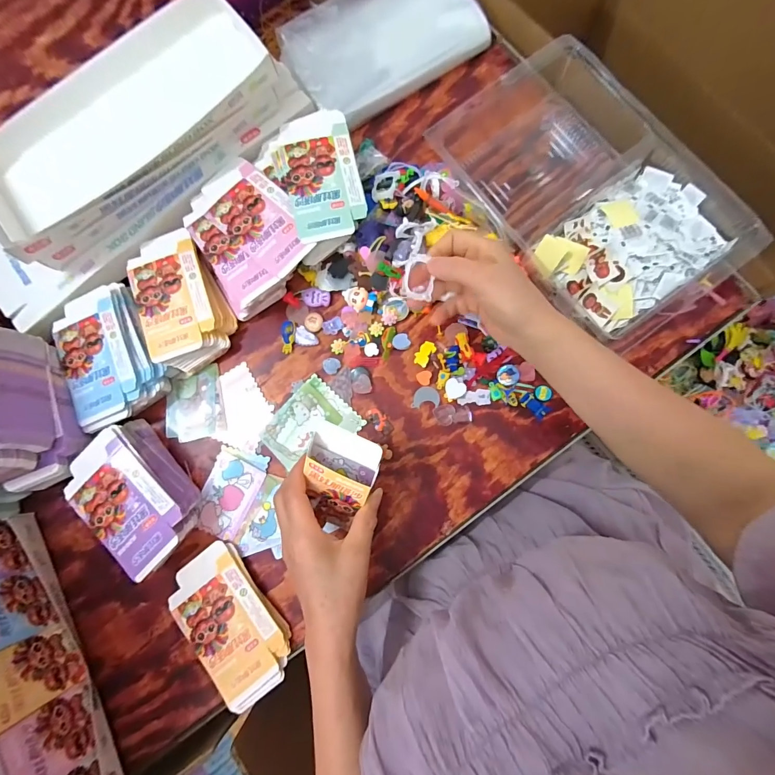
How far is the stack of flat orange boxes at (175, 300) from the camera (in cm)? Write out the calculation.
Edge pixels: (142, 246), (208, 363)
Physical size ≈ 16.5 cm
Size in pixels = √((208 − 142)² + (363 − 246)²) = 134 px
Focal length ≈ 370 px
Distance = focal length × physical size ÷ size in pixels = 370 × 16.5 ÷ 134 = 45.6 cm
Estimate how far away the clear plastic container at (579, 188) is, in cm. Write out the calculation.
Edge pixels: (513, 67), (689, 292)
Physical size ≈ 33.4 cm
Size in pixels = √((689 − 513)² + (292 − 67)²) = 286 px
Distance = focal length × physical size ÷ size in pixels = 370 × 33.4 ÷ 286 = 43.2 cm
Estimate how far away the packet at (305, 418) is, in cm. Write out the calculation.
Edge pixels: (277, 459), (339, 396)
Physical size ≈ 10.4 cm
Size in pixels = √((339 − 277)² + (459 − 396)²) = 88 px
Distance = focal length × physical size ÷ size in pixels = 370 × 10.4 ÷ 88 = 43.7 cm
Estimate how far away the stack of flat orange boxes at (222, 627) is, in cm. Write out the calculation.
Edge pixels: (189, 562), (273, 689)
Physical size ≈ 16.6 cm
Size in pixels = √((273 − 189)² + (689 − 562)²) = 152 px
Distance = focal length × physical size ÷ size in pixels = 370 × 16.6 ÷ 152 = 40.4 cm
